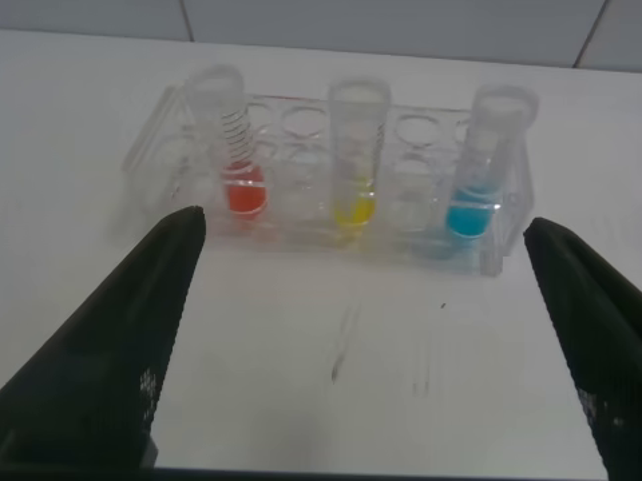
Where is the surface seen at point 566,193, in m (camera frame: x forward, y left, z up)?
(0.332, -0.191, 0.037)

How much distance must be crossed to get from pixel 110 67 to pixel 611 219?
0.477 meters

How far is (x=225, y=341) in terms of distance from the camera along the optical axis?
269 mm

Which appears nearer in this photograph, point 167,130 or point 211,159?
point 211,159

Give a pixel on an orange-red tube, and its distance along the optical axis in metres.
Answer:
[233,144], 0.245 metres

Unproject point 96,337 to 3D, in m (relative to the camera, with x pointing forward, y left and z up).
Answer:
(0.079, 0.041, -0.018)

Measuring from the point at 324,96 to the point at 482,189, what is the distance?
21.3 cm

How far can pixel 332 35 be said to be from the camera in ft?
1.452

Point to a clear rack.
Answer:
[304, 123]

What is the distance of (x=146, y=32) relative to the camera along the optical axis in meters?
0.470

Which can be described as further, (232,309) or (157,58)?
(157,58)

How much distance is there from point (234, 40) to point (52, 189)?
0.784 ft

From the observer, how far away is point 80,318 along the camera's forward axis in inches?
3.25

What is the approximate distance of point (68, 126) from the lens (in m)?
0.393

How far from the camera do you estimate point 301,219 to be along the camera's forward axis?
31.3 centimetres

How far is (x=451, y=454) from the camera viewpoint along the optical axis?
8.95 inches

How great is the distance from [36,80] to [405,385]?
1.480ft

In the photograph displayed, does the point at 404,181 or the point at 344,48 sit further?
the point at 344,48

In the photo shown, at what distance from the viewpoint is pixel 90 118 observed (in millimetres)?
399
